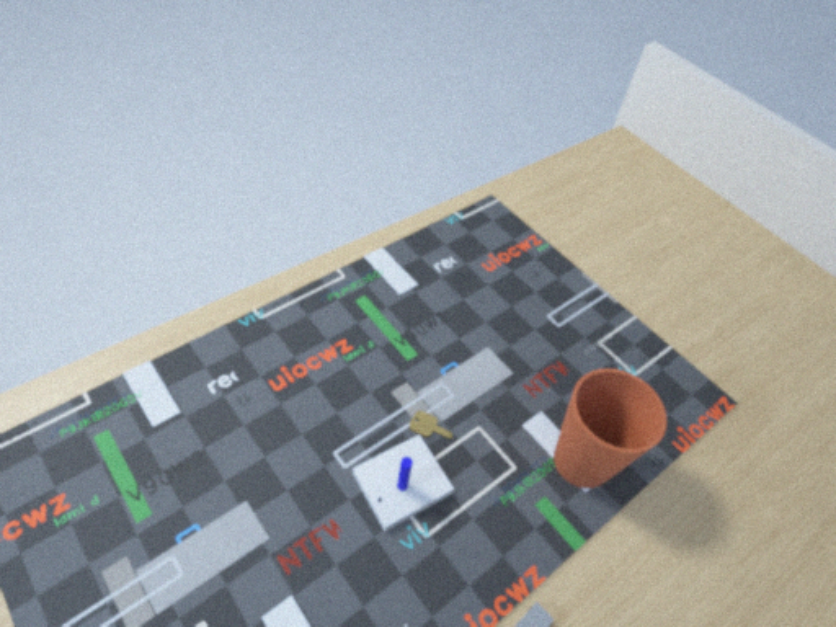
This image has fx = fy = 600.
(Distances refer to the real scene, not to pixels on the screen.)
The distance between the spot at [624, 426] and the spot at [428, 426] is 18.0 centimeters.
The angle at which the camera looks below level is 52°.
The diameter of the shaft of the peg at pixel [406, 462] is 1.0 centimeters.
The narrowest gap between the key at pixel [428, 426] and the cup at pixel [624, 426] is 9.7 centimeters.
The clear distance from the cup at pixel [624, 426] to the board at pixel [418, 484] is 10.1 centimeters.
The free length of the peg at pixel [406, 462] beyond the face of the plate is 5.0 centimeters.
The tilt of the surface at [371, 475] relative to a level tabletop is 0°.
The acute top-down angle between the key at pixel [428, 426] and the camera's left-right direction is 26°.
